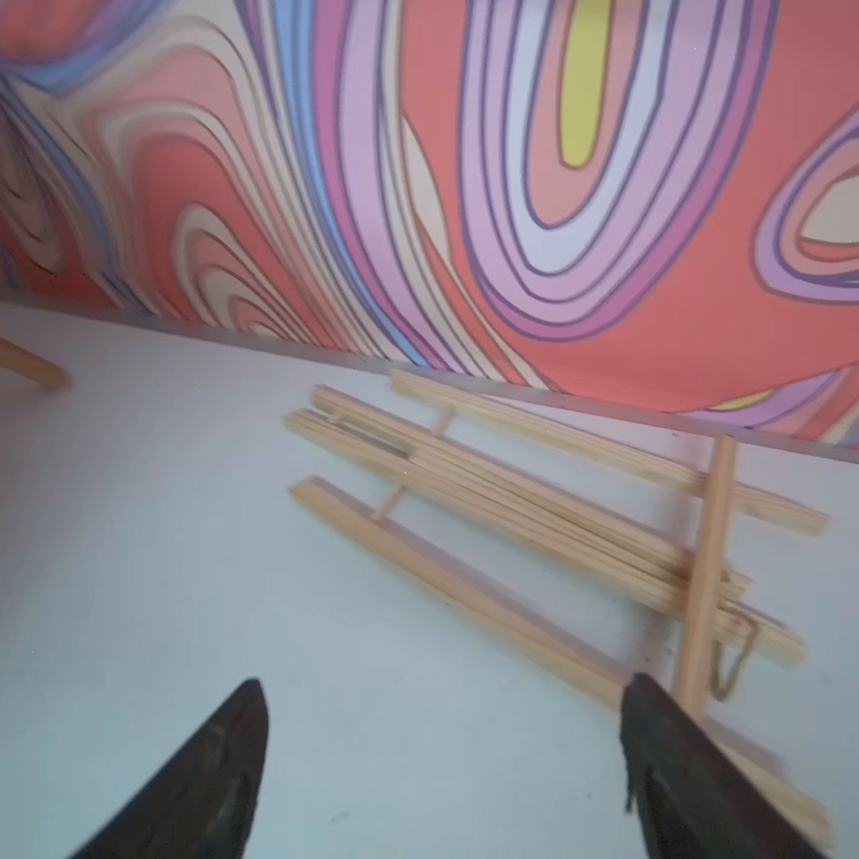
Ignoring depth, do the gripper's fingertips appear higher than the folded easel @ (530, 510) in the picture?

no

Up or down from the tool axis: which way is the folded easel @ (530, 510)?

down

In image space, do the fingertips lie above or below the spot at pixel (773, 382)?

below

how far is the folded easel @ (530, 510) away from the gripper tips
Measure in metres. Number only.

0.269

